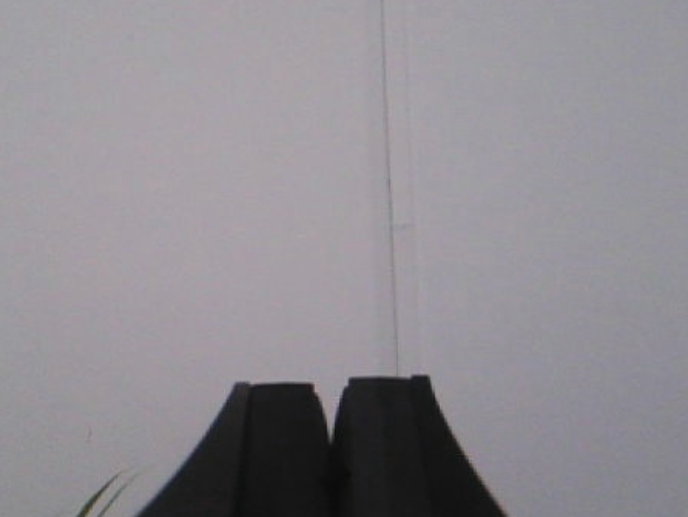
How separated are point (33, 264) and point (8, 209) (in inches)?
2.79

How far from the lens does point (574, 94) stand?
924 millimetres

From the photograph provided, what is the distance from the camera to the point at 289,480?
0.094 metres

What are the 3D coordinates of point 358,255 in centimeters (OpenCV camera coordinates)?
(1.8, -0.4, 89.6)

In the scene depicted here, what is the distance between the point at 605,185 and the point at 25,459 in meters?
0.743

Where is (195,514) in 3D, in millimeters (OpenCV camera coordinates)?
(-16, 28, 83)

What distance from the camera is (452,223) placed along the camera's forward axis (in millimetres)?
905

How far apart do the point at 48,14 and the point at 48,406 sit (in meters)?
0.455

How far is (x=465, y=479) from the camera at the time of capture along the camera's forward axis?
9.2 cm

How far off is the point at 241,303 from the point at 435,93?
0.341 m

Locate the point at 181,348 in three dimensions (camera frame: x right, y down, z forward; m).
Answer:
(-0.187, 0.103, 0.877)

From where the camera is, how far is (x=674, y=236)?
0.921 meters

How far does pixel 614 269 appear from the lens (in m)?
0.915

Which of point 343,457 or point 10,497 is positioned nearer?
point 343,457

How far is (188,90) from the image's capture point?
893 mm

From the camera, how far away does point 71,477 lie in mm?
863

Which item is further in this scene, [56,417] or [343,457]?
[56,417]

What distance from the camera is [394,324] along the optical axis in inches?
35.19

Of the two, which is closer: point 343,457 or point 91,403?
point 343,457

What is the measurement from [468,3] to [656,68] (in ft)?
0.792

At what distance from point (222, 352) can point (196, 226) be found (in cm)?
15.1
